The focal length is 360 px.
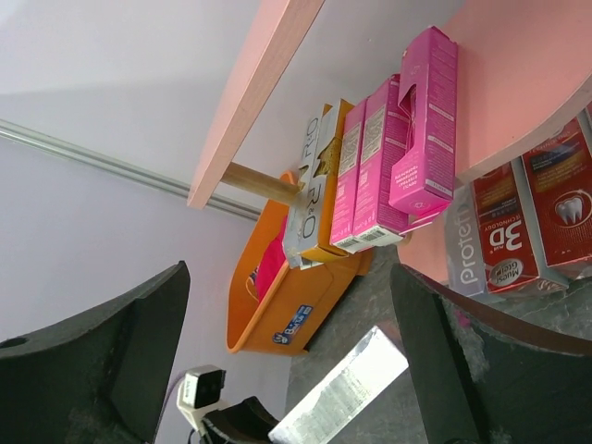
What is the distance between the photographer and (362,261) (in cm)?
67.6

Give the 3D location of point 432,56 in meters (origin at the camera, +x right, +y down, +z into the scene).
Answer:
(0.114, -0.136, 0.295)

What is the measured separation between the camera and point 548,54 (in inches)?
8.90

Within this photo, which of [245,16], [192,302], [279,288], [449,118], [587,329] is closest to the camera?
[449,118]

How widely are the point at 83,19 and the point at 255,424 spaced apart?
630 millimetres

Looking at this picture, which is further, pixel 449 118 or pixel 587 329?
pixel 587 329

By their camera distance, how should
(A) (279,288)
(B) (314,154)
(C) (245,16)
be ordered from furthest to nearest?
(A) (279,288), (C) (245,16), (B) (314,154)

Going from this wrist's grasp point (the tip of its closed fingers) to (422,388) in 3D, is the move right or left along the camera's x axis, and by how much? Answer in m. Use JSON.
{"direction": "right", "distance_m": 0.043}

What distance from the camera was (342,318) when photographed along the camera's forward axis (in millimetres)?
713

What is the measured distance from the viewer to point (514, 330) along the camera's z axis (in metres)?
0.080

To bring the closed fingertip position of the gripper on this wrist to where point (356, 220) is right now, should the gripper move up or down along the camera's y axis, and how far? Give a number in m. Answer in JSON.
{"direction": "up", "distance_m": 0.023}

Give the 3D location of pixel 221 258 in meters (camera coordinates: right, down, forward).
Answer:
(-0.193, 0.095, 0.960)

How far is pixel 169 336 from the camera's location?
125 mm

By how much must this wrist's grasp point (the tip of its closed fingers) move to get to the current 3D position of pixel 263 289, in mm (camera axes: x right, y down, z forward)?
(-72, 136, 707)

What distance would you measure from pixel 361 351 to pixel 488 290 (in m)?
0.151

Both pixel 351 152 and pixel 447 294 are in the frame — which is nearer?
pixel 447 294

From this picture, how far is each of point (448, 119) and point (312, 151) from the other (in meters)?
0.205

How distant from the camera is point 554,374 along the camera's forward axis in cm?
5.7

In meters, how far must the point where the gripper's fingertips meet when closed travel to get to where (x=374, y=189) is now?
0.177

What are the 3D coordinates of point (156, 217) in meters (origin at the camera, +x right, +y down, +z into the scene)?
(-0.352, -0.013, 0.922)

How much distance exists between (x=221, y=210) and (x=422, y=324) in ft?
3.032

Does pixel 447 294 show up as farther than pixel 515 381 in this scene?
Yes

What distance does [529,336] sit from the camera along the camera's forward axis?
0.076m

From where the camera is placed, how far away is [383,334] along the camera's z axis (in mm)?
303

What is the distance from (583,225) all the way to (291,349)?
1.952 ft

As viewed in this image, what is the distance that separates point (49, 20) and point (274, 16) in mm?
565

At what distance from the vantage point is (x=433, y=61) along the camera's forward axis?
0.294m
